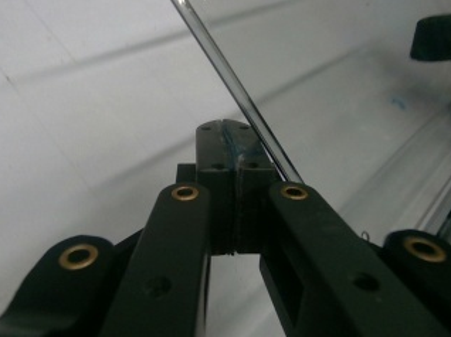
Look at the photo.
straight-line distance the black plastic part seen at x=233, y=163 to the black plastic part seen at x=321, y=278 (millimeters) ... 49
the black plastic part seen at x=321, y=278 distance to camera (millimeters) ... 59
